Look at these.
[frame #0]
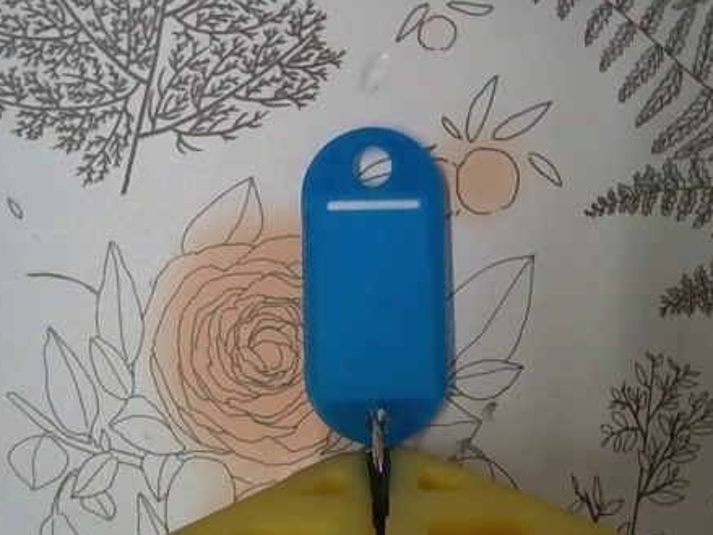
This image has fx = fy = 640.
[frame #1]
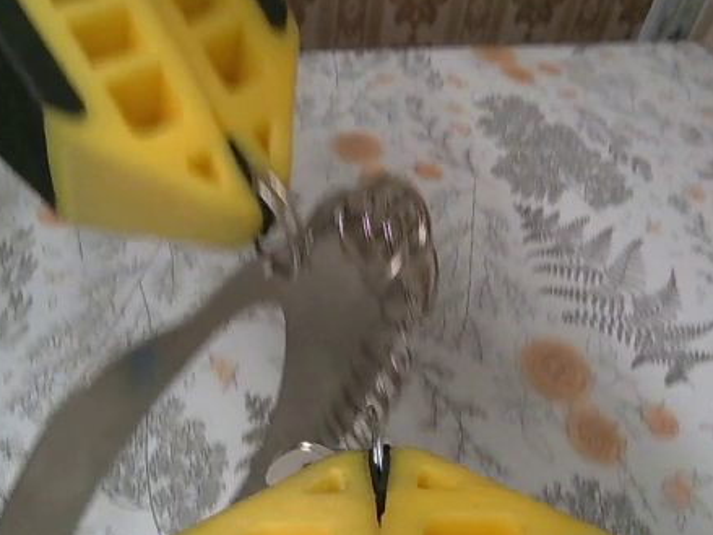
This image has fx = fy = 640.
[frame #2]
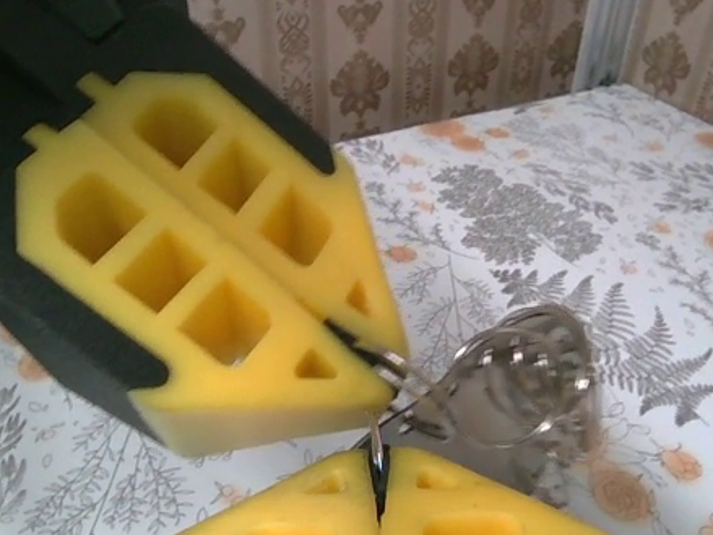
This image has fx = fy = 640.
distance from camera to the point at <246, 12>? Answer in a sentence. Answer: Its depth is about 57.5 cm.
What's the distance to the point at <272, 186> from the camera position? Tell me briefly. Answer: About 10.0 cm from the camera.
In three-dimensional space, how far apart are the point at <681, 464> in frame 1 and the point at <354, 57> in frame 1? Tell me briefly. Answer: Roughly 41.4 cm.
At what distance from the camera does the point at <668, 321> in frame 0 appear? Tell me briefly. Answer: About 9.9 cm.
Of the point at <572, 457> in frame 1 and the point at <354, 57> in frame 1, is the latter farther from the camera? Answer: yes
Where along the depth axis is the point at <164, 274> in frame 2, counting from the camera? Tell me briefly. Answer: Around 9.4 cm.
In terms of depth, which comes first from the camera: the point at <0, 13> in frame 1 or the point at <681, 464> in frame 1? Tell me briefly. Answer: Looks like the point at <0, 13> in frame 1.
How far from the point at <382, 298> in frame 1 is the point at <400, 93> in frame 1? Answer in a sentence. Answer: I get 41.8 cm.
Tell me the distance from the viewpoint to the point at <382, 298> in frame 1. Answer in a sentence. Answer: It's about 13.9 cm away.
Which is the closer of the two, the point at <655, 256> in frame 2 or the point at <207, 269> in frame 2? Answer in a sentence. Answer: Pretty sure it's the point at <207, 269> in frame 2.
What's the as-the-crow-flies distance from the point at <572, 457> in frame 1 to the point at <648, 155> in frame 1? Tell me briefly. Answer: Approximately 29.8 cm.
